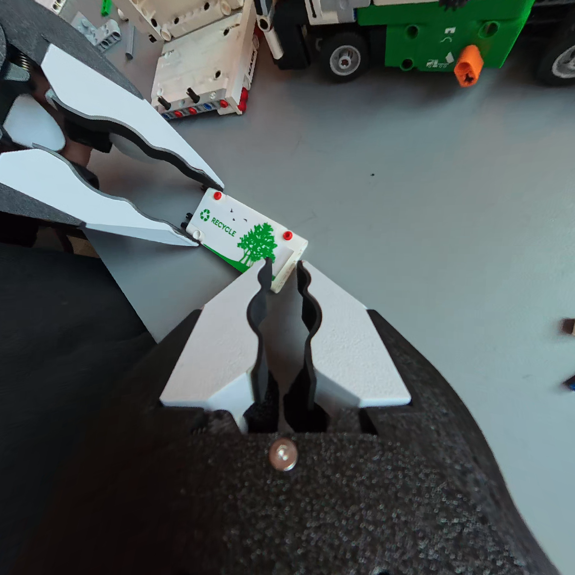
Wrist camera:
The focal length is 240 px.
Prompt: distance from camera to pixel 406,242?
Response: 13.9 cm.

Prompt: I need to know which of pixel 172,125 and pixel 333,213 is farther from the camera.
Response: Pixel 172,125.

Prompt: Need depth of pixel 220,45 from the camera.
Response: 17.7 cm.

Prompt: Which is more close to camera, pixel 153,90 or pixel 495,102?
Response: Pixel 495,102.

